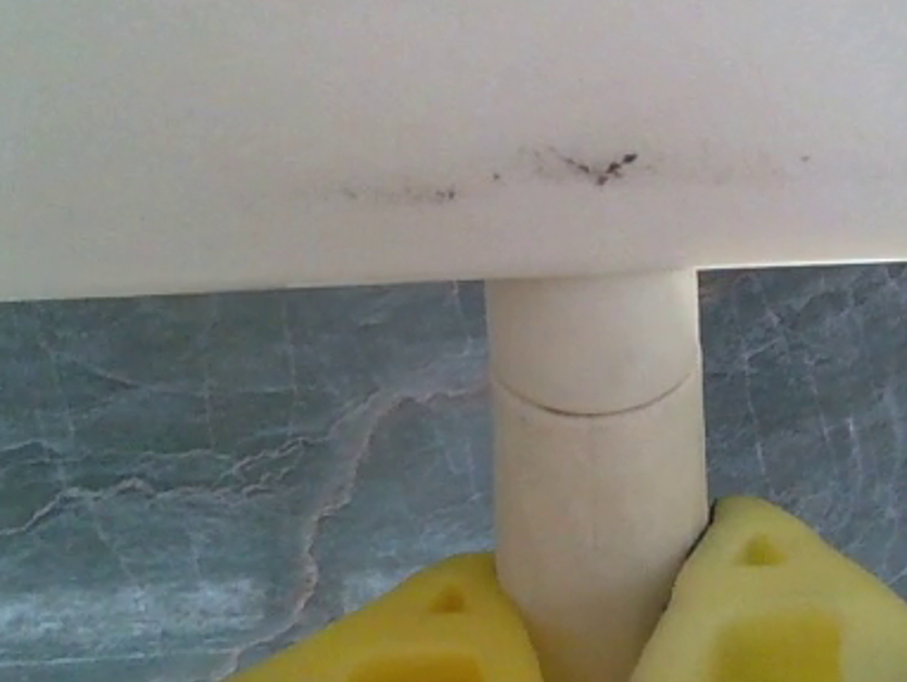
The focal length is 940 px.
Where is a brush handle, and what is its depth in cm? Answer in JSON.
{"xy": [594, 355], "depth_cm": 7.5}
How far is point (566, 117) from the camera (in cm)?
7.1
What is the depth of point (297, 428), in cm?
16.9
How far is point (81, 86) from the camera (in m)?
0.071
